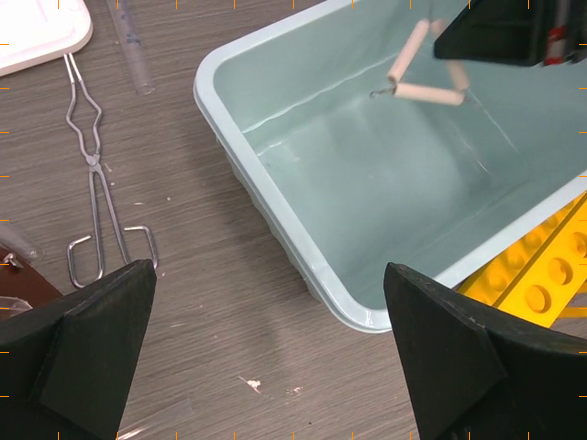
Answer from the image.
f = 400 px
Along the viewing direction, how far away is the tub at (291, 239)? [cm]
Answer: 23.7 cm
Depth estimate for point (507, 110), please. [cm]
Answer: 39.1 cm
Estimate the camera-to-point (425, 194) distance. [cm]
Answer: 41.9 cm
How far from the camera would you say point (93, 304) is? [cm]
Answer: 9.7 cm
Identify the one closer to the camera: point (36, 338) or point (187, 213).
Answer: Point (36, 338)
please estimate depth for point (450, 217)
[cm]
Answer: 41.4 cm
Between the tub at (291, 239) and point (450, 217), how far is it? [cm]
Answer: 24.1 cm
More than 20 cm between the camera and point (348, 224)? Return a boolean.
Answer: True
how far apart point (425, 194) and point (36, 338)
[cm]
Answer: 39.6 cm
